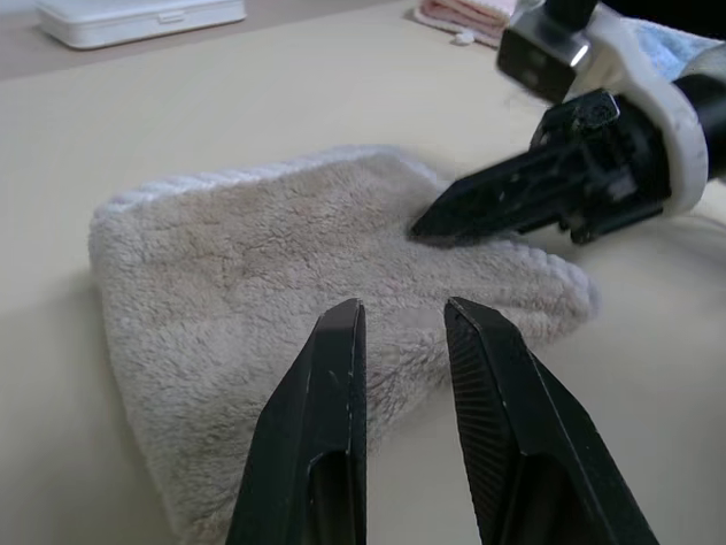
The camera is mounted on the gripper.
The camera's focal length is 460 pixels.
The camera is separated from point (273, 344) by 0.141 m.
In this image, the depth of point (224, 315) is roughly 0.149 m.
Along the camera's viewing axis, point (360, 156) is 0.206 m out.
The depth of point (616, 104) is 0.177 m.
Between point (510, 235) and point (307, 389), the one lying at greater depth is point (510, 235).
